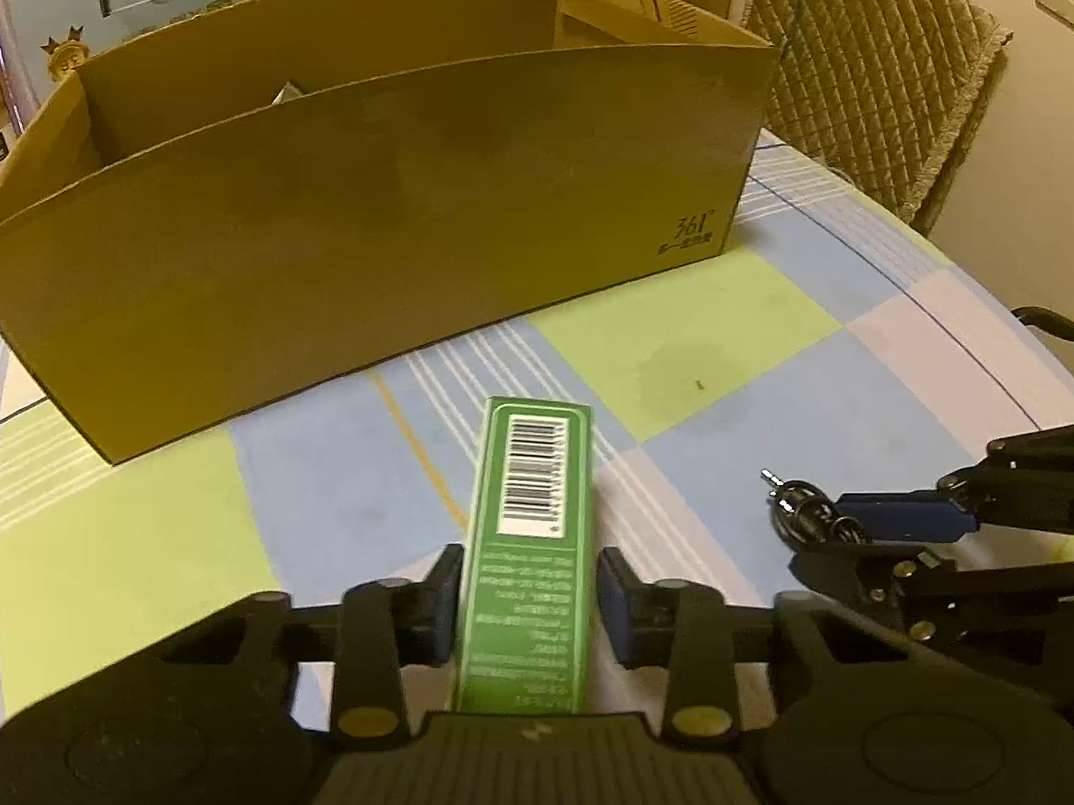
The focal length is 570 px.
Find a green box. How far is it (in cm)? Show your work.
Pixel: (525, 589)
Edges: (467, 553), (593, 562)
Size in pixels = sqrt((593 - 467)^2 + (562 - 553)^2) = 126 px
Real size: about 2.9 cm
Distance = focal length * real size / size in pixels = 570 * 2.9 / 126 = 13.1 cm
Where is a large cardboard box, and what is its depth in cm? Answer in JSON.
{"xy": [508, 137], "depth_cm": 18.3}
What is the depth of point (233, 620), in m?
0.082
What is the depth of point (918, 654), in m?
0.066
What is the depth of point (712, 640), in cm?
8.0
